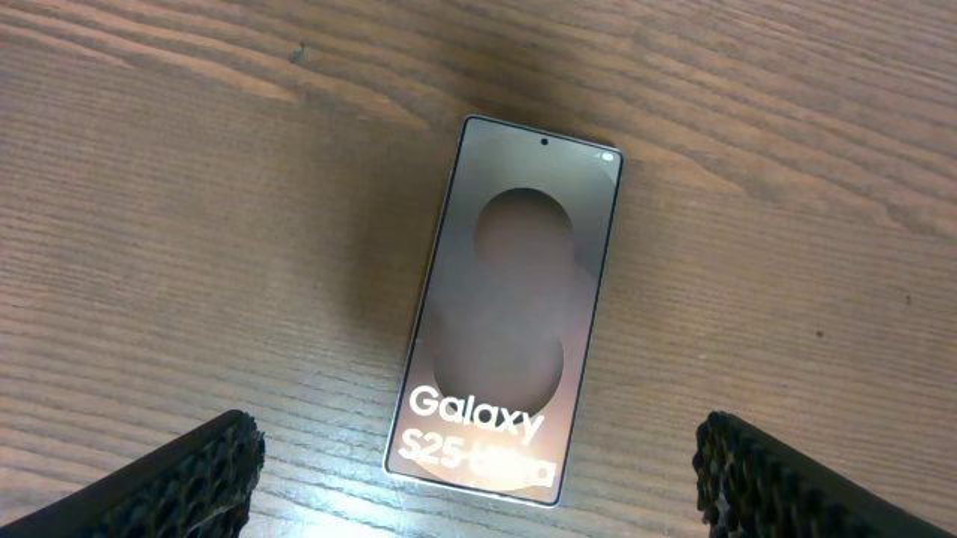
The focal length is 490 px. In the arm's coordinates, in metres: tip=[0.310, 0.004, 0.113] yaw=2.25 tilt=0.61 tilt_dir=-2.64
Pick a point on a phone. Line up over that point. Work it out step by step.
Phone: at (480, 438)
Spot straight below the gripper: (446, 386)
Gap right in the image: about 0.015 m
Gap up in the image: about -0.021 m
Image right, in the arm's axes = (cos(yaw), sin(yaw)) = (cos(2.25), sin(2.25)) = (-0.628, 0.778)
Image up, in the arm's axes = (-sin(yaw), cos(yaw)) = (-0.778, -0.628)
Move = gap right * image right + gap up * image up = 0.015 * (-0.628, 0.778) + (-0.021) * (-0.778, -0.628) = (0.007, 0.025) m
New position = tip + move = (0.310, 0.004) + (0.007, 0.025) = (0.317, 0.029) m
Distance to move = sqrt(0.007^2 + 0.025^2) = 0.026 m
Lined up before moving (within 0.02 m)? 0.026 >= 0.02, so no
